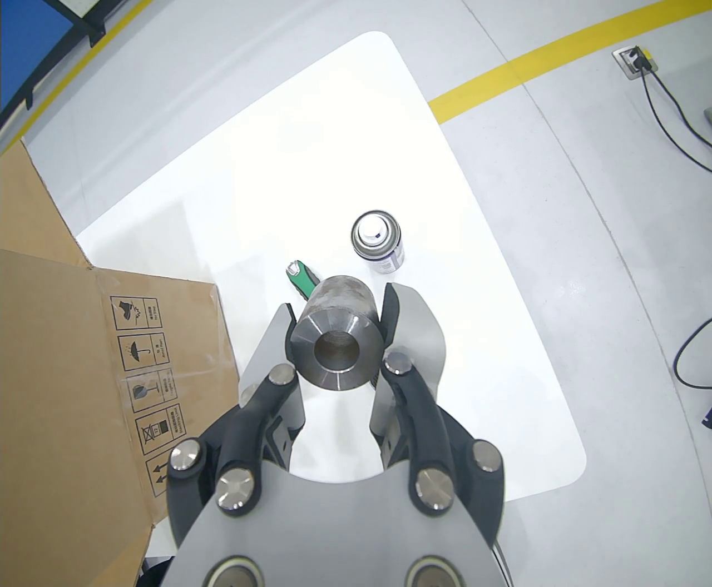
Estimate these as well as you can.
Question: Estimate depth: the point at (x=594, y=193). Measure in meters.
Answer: 0.752

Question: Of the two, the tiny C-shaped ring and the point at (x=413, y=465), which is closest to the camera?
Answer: not in view

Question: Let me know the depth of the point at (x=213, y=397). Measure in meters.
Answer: 0.314

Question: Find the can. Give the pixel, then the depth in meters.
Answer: (x=377, y=240), 0.226 m

